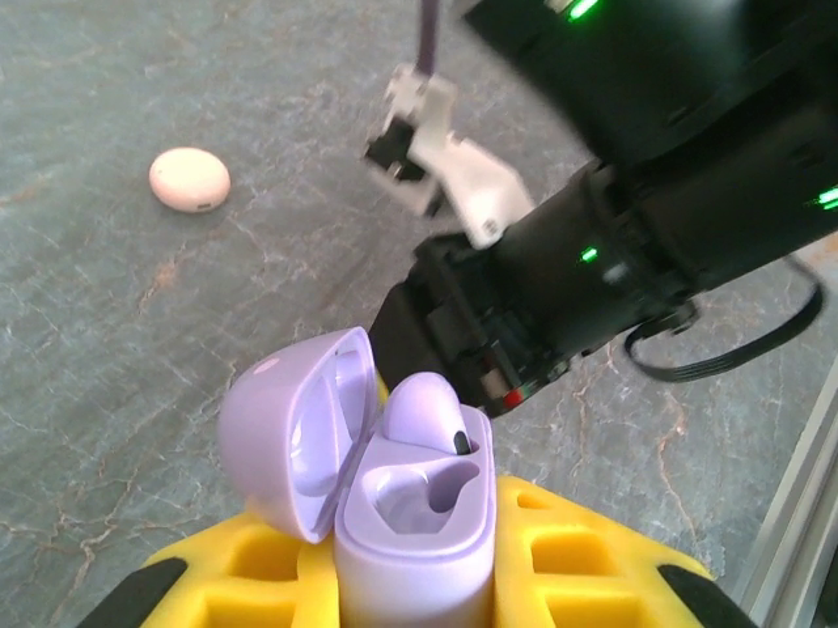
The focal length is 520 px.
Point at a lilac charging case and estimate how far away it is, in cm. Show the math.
Pixel: (417, 523)
Endpoints: (229, 477), (494, 477)
Size in the image = 494 − 229 = 265 px
True size ≈ 3.6 cm
Depth = focal length × true size / size in the image = 520 × 3.6 / 265 = 7.1 cm
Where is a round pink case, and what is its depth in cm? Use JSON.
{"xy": [190, 179], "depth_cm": 33.1}
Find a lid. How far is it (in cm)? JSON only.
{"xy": [291, 419], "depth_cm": 6.0}
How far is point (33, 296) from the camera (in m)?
0.275
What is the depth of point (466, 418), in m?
0.090
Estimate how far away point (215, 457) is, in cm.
25.7
